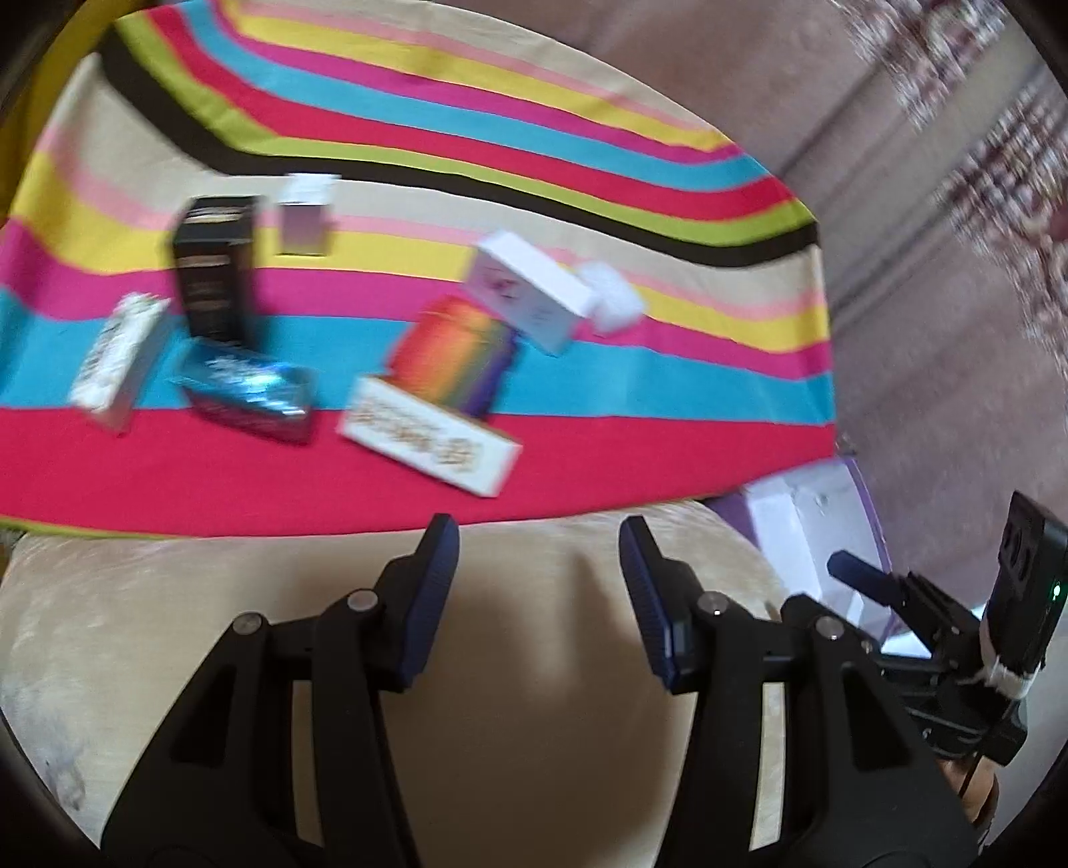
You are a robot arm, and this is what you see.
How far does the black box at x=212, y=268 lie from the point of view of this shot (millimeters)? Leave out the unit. 118
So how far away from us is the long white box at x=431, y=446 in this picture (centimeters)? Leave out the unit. 18.2
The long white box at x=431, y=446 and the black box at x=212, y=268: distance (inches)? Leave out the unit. 5.0
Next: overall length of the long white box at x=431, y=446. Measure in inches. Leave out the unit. 3.2
